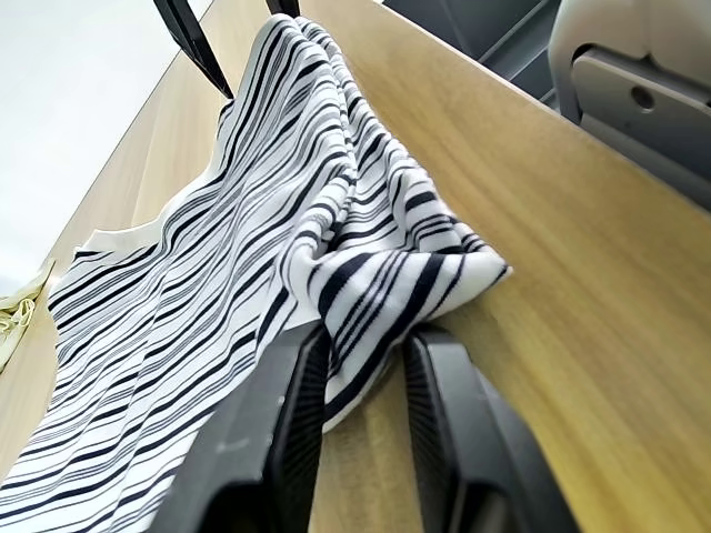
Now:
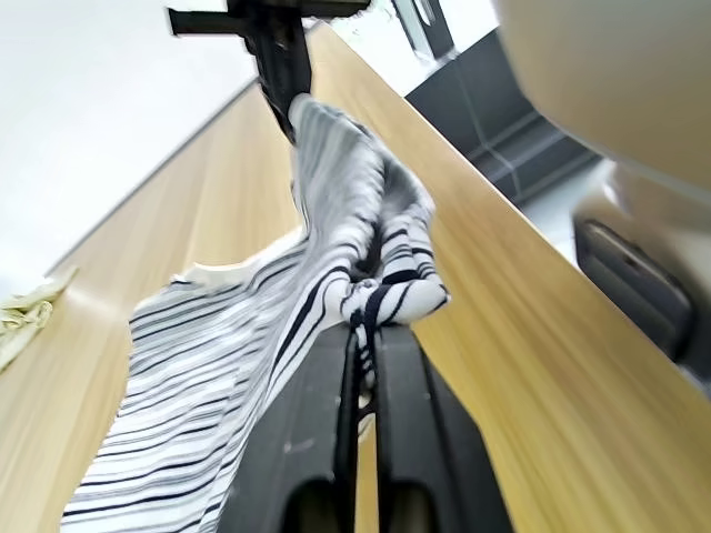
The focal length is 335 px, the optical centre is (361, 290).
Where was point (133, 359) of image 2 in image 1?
[59, 347]
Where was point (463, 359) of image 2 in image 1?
hidden
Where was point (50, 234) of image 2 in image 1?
[29, 231]
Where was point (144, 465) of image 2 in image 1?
[61, 460]
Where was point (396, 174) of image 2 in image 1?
moved
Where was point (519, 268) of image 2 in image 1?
[471, 139]
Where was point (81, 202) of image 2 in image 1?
[51, 192]
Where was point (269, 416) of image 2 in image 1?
on the gripper
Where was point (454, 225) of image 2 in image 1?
[388, 107]
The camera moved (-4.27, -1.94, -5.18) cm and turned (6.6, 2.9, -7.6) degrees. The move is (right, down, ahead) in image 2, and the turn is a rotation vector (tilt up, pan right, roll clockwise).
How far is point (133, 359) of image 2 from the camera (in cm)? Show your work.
Same point in image 1: (59, 347)
Lens distortion: small
Without the rotation = (59, 347) rotated by (-6.6, -2.9, 7.6) degrees = (12, 346)
Disparity in x = 12 - 133 = -121 px
Pixels from centre = 12 - 361 = -349 px
Depth = (focal length * move right - pixels from centre * move ahead) / disparity = (335 * (-4.27) - (-349) * (-5.18)) / (-121) = (-1430.45 - 1807.82) / (-121) = -3238.27 / (-121) = 26.8 cm
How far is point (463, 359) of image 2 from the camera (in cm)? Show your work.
Same point in image 1: hidden, so can't triangulate
Depth by eye: about 15.5 cm
